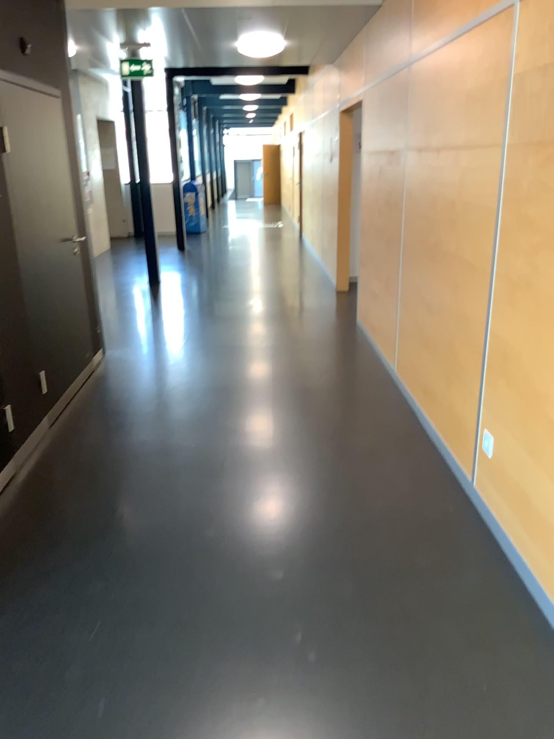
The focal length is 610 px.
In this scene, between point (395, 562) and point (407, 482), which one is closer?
point (395, 562)

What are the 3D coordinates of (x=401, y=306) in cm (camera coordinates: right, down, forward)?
(84, -37, 410)

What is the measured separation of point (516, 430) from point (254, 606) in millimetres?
1207

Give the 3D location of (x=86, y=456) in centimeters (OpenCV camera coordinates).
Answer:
(-106, 53, 342)

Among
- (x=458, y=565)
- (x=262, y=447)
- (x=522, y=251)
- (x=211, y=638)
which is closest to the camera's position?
(x=211, y=638)

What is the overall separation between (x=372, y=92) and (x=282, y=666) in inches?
172

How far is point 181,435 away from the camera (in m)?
3.66

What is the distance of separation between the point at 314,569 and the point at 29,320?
2.10 metres

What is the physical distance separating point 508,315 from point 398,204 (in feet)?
6.25

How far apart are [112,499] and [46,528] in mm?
335

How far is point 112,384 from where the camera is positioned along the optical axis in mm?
4504

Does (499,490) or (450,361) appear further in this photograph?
(450,361)

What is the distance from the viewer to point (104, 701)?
1841mm

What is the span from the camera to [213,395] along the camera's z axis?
14.0 feet

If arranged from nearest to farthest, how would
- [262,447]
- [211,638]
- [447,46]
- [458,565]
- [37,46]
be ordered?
[211,638], [458,565], [447,46], [262,447], [37,46]

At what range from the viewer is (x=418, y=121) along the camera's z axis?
3.56 m

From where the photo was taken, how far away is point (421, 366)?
3658mm

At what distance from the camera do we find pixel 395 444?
350 centimetres

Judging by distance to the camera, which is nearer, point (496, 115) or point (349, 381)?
point (496, 115)

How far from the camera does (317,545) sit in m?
2.58

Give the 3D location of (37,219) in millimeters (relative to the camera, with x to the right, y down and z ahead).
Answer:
(-1365, -813, 3498)

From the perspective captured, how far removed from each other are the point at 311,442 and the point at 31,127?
2.37 meters

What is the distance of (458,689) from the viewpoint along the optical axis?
6.10 ft
